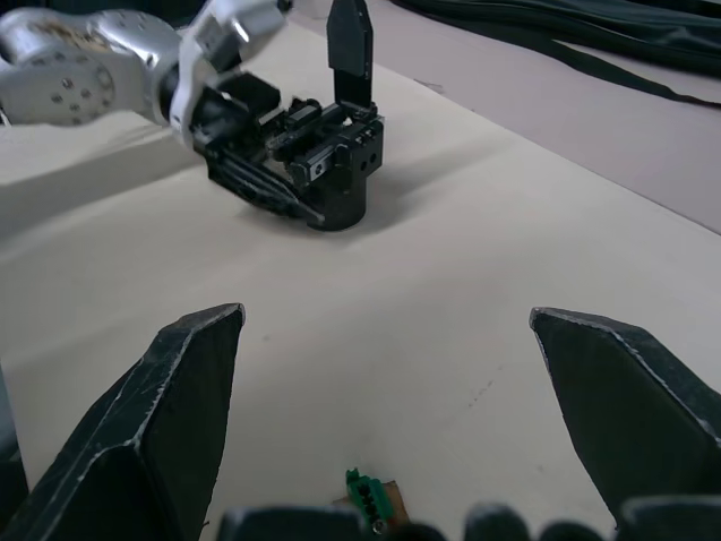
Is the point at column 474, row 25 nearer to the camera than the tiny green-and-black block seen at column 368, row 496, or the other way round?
tiny green-and-black block seen at column 368, row 496

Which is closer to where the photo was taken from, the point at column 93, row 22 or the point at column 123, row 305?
point at column 123, row 305

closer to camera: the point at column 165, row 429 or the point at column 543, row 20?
point at column 165, row 429

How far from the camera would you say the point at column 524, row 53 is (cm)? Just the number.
50.6

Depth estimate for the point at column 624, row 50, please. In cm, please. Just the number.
47.9

